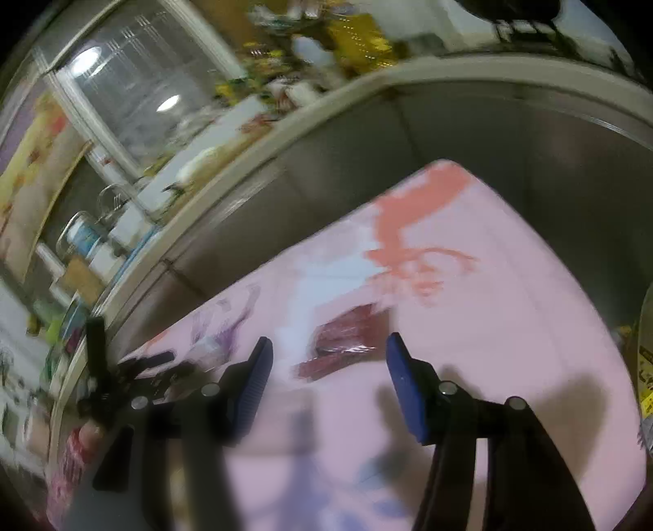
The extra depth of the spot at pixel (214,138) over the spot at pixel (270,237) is 0.199 m.
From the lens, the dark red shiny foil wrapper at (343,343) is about 0.196 m away.
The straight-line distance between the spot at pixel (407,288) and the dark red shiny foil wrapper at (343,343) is 0.078 m.
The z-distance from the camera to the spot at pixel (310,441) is 0.177 m.
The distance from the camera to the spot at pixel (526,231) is 0.173 m.
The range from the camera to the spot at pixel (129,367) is 0.194 m.
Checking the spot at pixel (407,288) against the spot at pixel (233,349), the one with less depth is the spot at pixel (407,288).
